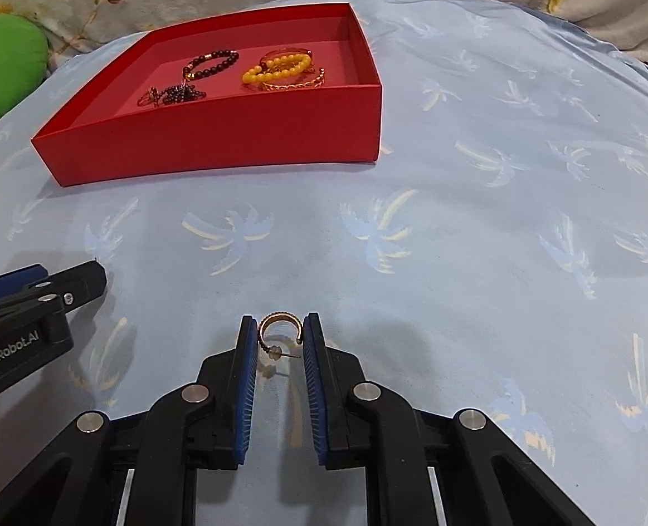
[request] Estimate how far from the lens the spot at [459, 112] is.
[reply] 23.4 centimeters.
[request] Estimate how far from the lens the spot at [50, 367] is.
[reply] 13.0 centimeters.
[request] Estimate how far from the lens the spot at [280, 148] is.
[reply] 18.9 centimeters.
[request] Estimate how far from the lens the spot at [276, 78] is.
[reply] 25.3 centimeters.
[request] Estimate how far from the lens the spot at [129, 45] is.
[reply] 38.1 centimeters.
[request] Estimate how far from the lens the spot at [50, 90] is.
[reply] 34.4 centimeters.
